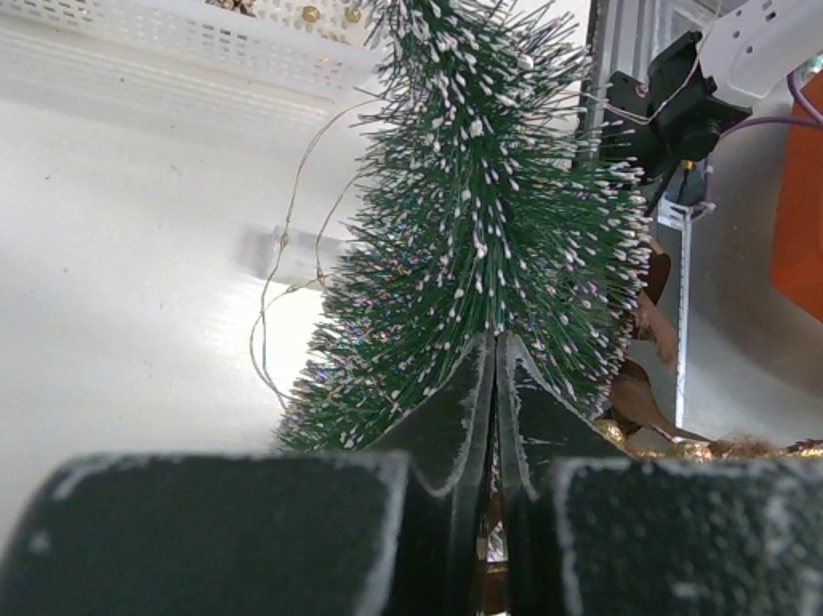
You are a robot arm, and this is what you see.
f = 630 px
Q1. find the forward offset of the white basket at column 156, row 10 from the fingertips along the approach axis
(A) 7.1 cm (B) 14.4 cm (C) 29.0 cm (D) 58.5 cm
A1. (C)

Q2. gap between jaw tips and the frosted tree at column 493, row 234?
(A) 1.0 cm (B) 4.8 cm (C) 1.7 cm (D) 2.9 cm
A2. (D)

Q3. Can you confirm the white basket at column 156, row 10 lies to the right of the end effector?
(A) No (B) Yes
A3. (A)

